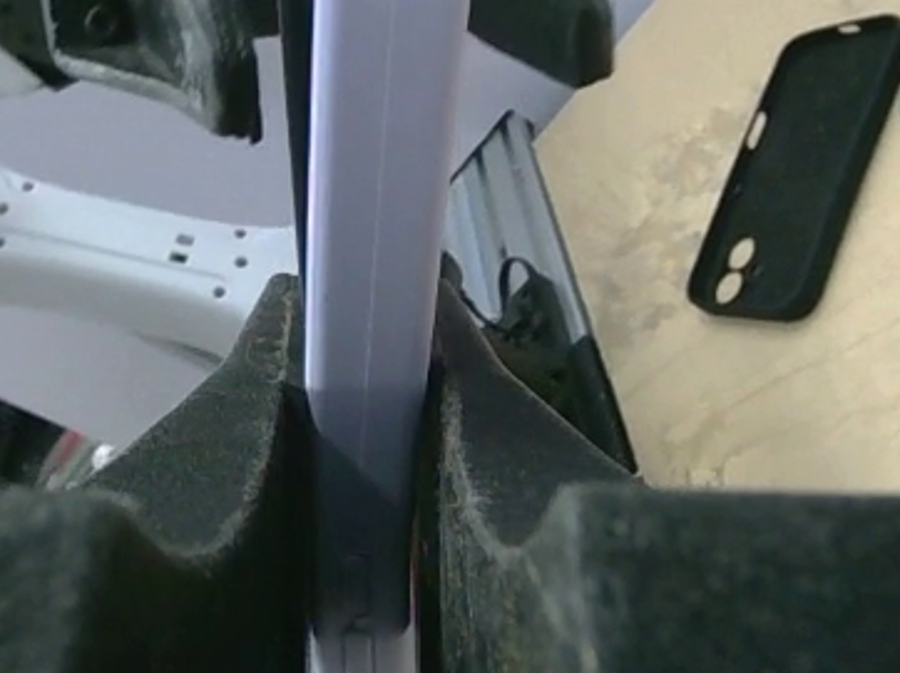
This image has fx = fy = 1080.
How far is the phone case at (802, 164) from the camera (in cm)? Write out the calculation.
Real size ≈ 15.1 cm
Edges: (743, 315), (858, 21)
Size in the image = √((858 - 743)² + (315 - 21)²) = 316 px
Depth = focal length × real size / size in the image = 1080 × 15.1 / 316 = 51.6 cm
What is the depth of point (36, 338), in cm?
100.4
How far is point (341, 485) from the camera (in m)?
0.079
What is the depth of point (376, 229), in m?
0.089
